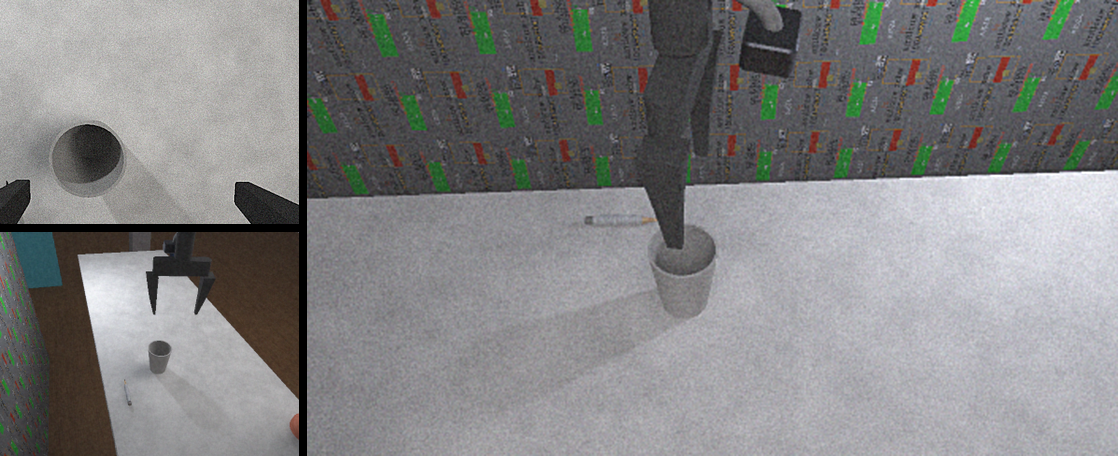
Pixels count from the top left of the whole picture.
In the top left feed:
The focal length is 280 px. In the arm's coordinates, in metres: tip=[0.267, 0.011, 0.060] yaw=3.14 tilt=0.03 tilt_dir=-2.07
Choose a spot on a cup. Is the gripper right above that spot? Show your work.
Cup: at (87, 158)
Where the gripper would land: (123, 144)
Offset right in the image: about -0.041 m
Offset up in the image: about -0.037 m
Image right, in the arm's axes = (cos(yaw), sin(yaw)) = (cos(3.14), sin(3.14)) = (-1.000, 0.002)
Image up, in the arm's axes = (-sin(yaw), cos(yaw)) = (-0.002, -1.000)
Move = offset right * image right + offset up * image up = -0.041 * (-1.000, 0.002) + (-0.037) * (-0.002, -1.000) = (0.041, 0.037) m
Goal = tip + move = (0.267, 0.011) + (0.041, 0.037) = (0.308, 0.048) m
Length of the move = sqrt(0.041^2 + 0.037^2) = 0.055 m
Lined up (within 0.02 m)? 0.055 >= 0.02, so no
